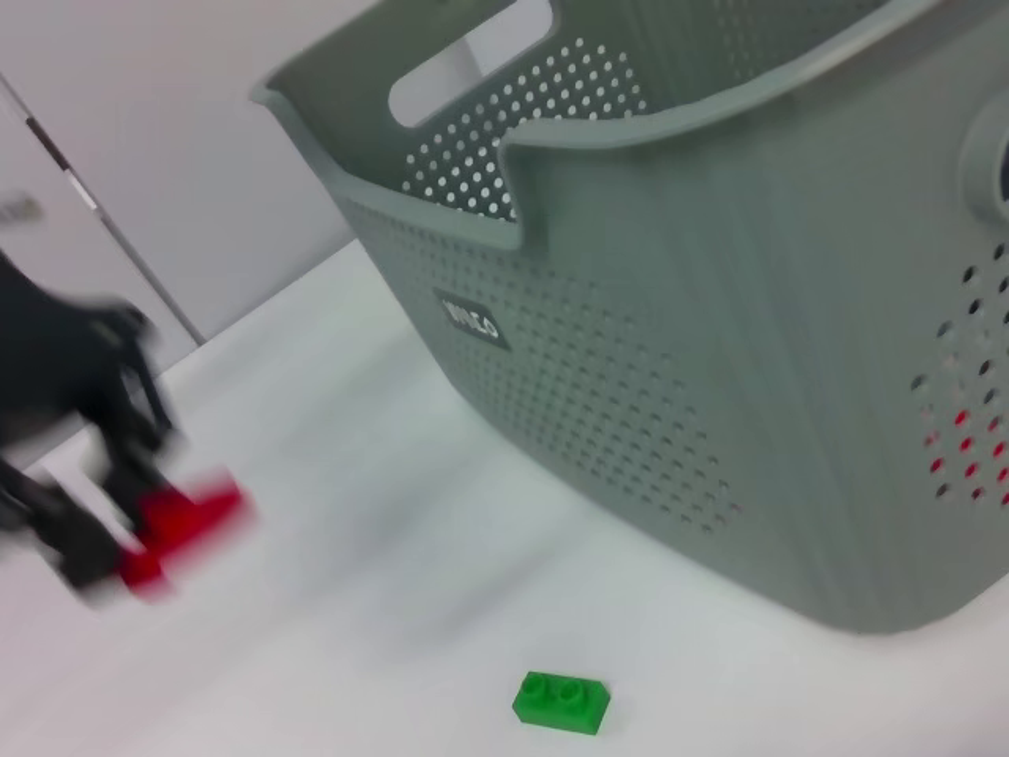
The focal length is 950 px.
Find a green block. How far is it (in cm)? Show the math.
Location: (558, 702)
Endpoints: (517, 695), (604, 709)
Apparent span = √((604 - 517)² + (709 - 695)²) = 88 px
Actual span ≈ 3.2 cm
Depth = focal length · actual span / apparent span = 950 · 3.2 / 88 = 34.5 cm
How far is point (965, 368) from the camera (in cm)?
25.3
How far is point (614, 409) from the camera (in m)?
0.317
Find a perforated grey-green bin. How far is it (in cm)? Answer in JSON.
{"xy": [733, 308], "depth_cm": 23.1}
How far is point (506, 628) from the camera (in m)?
0.391
